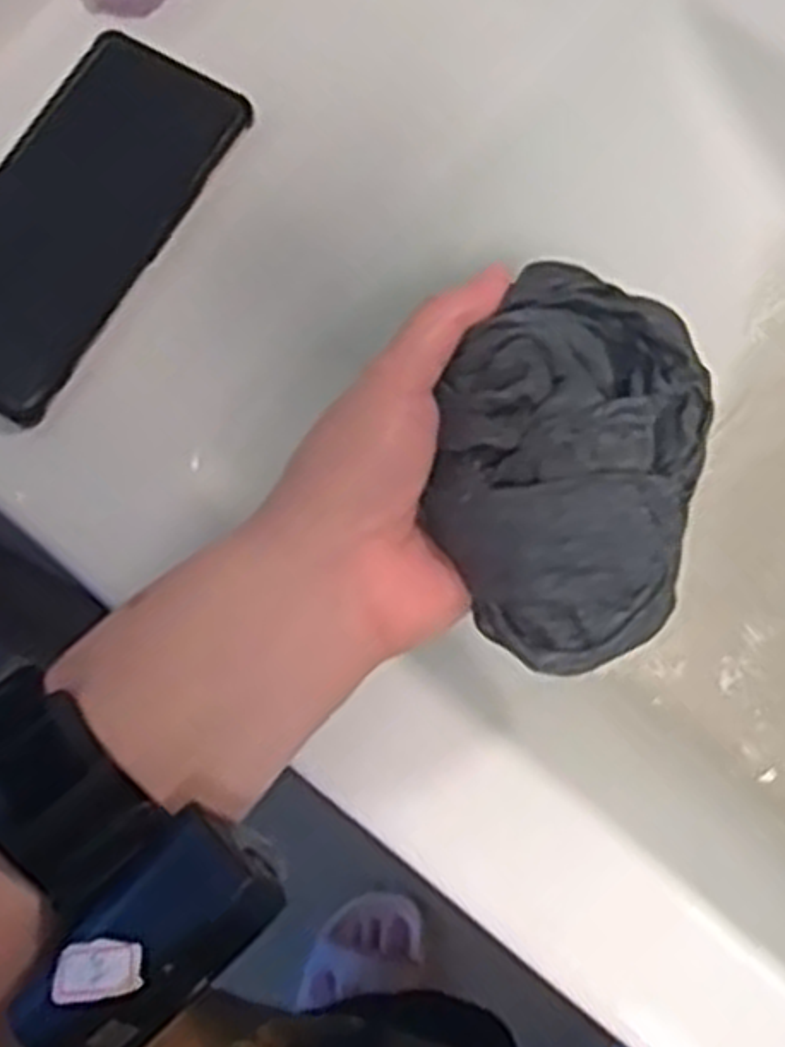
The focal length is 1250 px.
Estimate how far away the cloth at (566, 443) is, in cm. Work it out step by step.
Edge pixels: (561, 261), (561, 678)
Real span ≈ 13.3 cm
Span in the image = 678 - 261 = 417 px
Distance = focal length · real span / span in the image = 1250 · 13.3 / 417 = 39.9 cm
